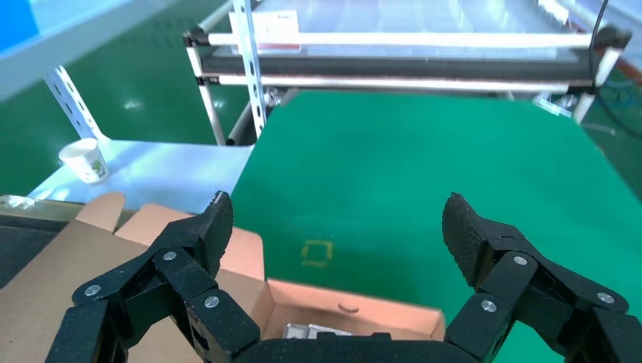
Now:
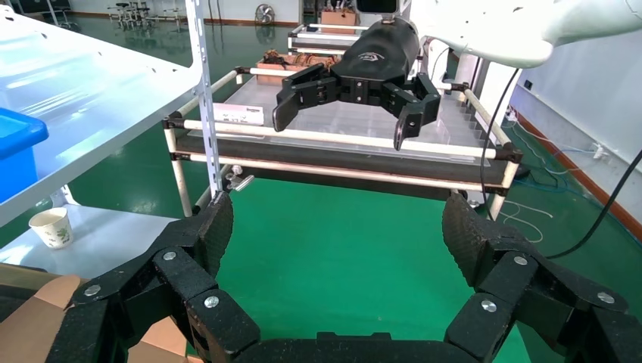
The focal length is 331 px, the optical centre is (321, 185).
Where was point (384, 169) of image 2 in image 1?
[445, 73]
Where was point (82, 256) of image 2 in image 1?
[121, 189]
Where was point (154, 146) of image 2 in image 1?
[174, 90]
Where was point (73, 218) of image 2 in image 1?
[105, 152]
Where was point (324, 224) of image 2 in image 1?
[393, 132]
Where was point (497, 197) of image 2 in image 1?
[584, 99]
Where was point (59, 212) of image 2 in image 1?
[89, 144]
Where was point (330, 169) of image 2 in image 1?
[381, 80]
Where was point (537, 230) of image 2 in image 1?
[597, 148]
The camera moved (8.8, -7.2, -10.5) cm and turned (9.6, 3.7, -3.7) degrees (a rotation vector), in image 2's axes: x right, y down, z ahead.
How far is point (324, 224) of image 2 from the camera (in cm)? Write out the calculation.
Same point in image 1: (393, 132)
Lens distortion: small
Corrected for the turn = (393, 132) rotated by (-9.6, -3.7, 3.7) degrees = (372, 192)
Disparity in x = 372 - 324 = 48 px
Pixels from centre = 372 - 321 = 51 px
Depth = (focal length × move right - pixels from centre × move ahead) / disparity = (331 × 8.8 - 51 × (-10.5)) / 48 = (2912.8 - (-535.5)) / 48 = 3448.3 / 48 = 71.8 cm
